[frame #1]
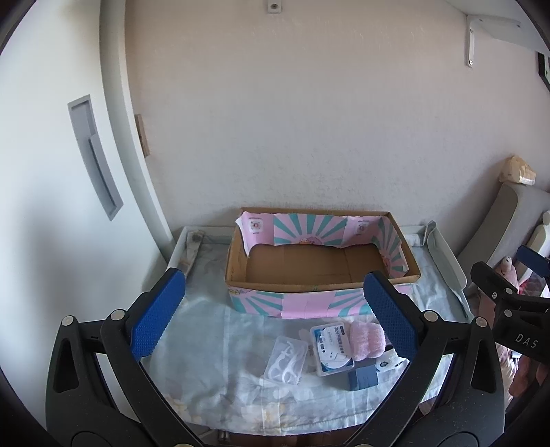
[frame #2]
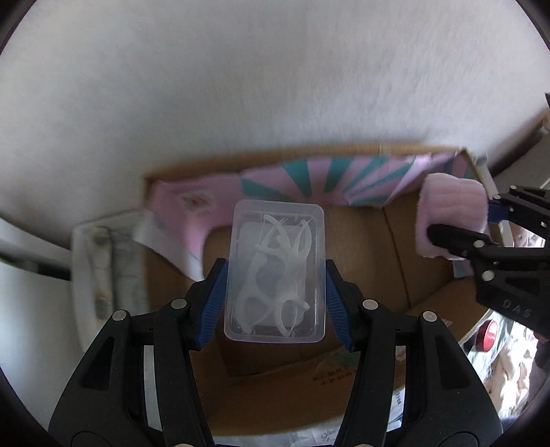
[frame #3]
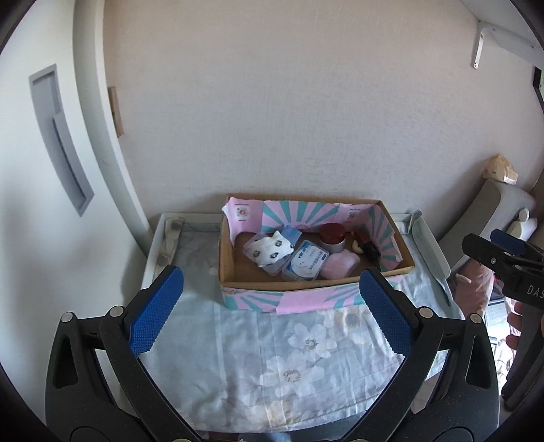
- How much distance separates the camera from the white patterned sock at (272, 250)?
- 344 mm
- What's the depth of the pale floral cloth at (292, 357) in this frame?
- 281 mm
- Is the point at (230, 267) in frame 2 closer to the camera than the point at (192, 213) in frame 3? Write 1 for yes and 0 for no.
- 1
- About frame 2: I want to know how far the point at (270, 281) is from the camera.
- 105 mm
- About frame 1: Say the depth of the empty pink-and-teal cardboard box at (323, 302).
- 311 mm
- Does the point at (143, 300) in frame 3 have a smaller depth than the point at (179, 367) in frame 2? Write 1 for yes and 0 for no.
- 0
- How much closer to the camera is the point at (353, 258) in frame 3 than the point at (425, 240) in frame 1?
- 89 mm
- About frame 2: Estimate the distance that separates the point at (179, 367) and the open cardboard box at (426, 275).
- 240 mm
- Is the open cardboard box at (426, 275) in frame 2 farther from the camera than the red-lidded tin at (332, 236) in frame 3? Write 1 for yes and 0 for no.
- 0
